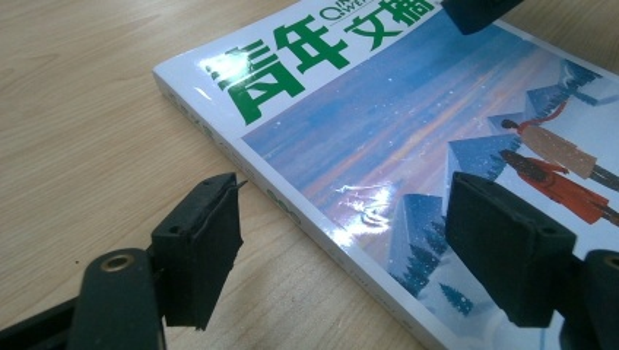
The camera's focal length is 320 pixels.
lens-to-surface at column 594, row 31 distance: 23.7 centimetres.
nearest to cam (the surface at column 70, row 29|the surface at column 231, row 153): The surface at column 231, row 153.
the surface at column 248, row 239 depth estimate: 13.2 centimetres.
